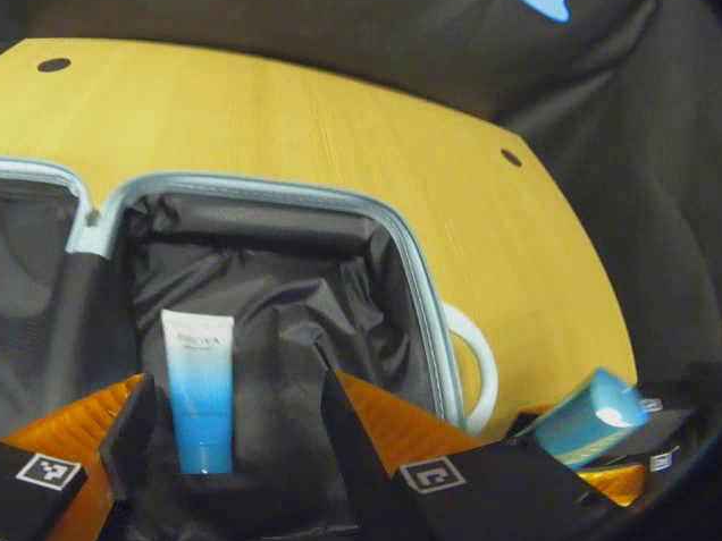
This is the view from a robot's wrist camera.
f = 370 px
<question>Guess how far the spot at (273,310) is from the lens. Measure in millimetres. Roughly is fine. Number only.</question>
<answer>256</answer>
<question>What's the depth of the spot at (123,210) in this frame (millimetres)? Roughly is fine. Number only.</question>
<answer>189</answer>
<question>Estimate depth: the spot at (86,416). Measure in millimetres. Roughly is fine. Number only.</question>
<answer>84</answer>
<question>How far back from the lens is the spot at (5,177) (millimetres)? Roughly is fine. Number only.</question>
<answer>153</answer>
